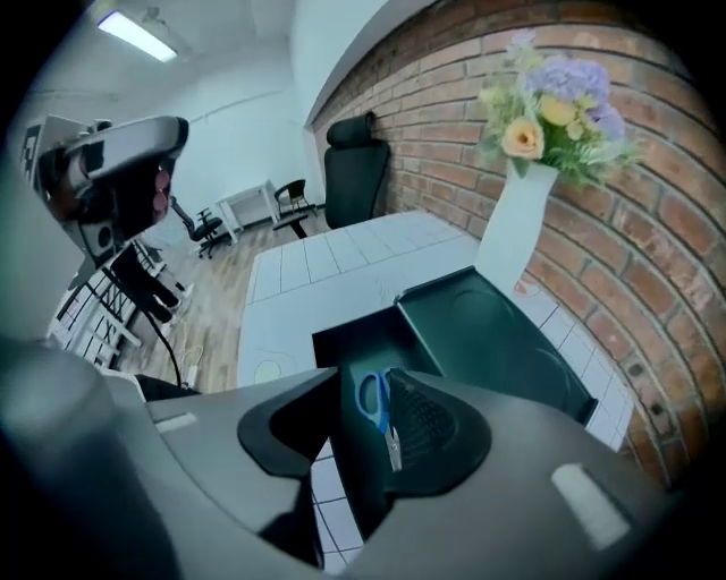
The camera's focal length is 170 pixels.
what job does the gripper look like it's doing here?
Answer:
handling scissors at a dark green case
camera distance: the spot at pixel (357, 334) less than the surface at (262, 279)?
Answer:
Yes.
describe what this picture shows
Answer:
A wrist camera view of a gripper with blue-handled scissors between its jaws, over a dark green open case on a white table, with a vase of flowers by a brick wall and office chairs behind.
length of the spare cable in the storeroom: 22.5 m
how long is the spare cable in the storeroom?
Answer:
22.5 m
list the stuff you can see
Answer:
gripper, scissors, green case, white table, flower vase, brick wall, office chairs, ceiling light
